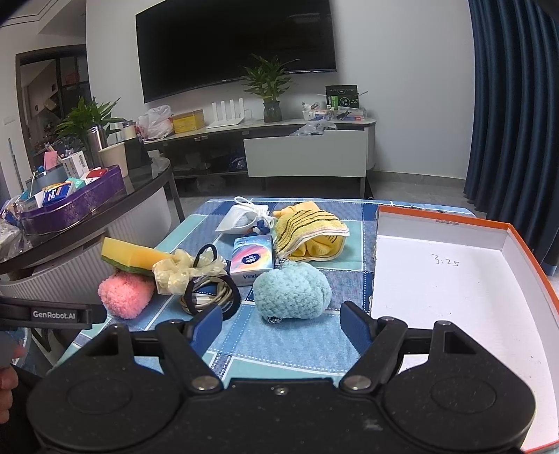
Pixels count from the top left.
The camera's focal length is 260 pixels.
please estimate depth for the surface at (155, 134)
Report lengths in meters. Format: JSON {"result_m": 1.371}
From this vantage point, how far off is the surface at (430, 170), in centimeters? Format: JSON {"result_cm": 144.7}
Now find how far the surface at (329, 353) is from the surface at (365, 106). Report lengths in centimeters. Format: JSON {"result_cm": 152.3}
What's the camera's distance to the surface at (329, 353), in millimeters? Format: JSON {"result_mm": 214}
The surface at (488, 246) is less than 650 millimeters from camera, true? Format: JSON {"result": true}
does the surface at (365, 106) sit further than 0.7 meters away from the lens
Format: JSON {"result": true}
